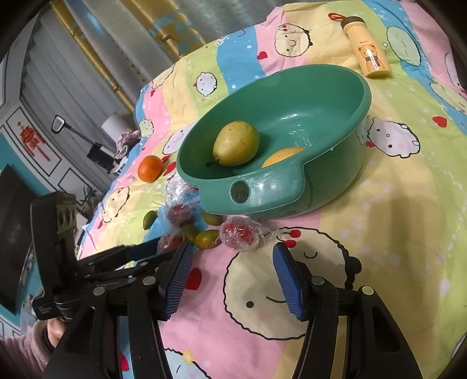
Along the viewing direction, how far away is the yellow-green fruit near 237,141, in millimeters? From the lens, the yellow-green fruit near 237,141 is about 208 mm away.
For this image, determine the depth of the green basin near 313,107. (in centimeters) In camera coordinates, the green basin near 313,107 has a depth of 20.3 cm.
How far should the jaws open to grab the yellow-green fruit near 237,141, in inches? The yellow-green fruit near 237,141 is roughly 2.1 in across.
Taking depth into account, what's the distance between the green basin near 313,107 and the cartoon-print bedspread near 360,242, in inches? The Euclidean distance from the green basin near 313,107 to the cartoon-print bedspread near 360,242 measures 7.3 in.
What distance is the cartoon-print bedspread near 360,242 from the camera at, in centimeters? From the lens, the cartoon-print bedspread near 360,242 is about 10.5 cm away.
